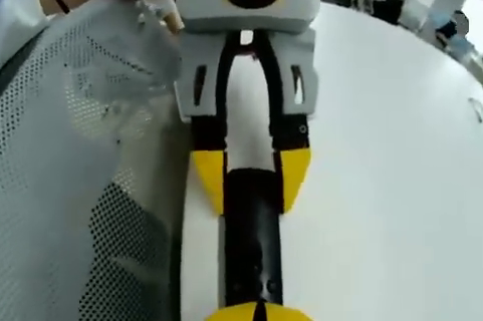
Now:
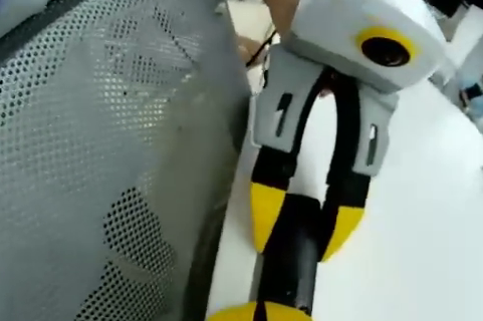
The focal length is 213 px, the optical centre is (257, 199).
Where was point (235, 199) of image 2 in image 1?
[196, 174]
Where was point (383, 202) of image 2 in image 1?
[354, 146]
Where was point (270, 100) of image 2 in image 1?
[188, 77]
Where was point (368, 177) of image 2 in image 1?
[302, 115]
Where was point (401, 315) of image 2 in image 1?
[399, 262]
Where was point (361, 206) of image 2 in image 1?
[306, 145]
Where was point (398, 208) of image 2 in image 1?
[373, 150]
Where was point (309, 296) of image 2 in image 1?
[275, 251]
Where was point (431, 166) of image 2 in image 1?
[409, 103]
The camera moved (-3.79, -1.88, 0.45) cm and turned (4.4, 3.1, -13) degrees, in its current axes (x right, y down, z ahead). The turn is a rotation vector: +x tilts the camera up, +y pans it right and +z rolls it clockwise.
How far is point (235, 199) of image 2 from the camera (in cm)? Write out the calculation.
In image 1: (196, 174)
Lens distortion: small
Corrected for the turn = (196, 174) rotated by (-4.4, -3.1, 13) degrees = (189, 176)
Disparity in x = 189 - 235 = -46 px
Pixels from centre = 189 - 257 = -68 px
Depth = (focal length * move right - pixels from centre * move ahead) / disparity = (213 * (-3.79) - (-68) * 0.45) / (-46) = (-807.27 - (-30.6)) / (-46) = -776.67 / (-46) = 16.9 cm
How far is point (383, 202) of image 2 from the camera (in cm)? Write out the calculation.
In image 1: (354, 146)
Lens distortion: too large to triangulate
Estimated depth: about 19.7 cm
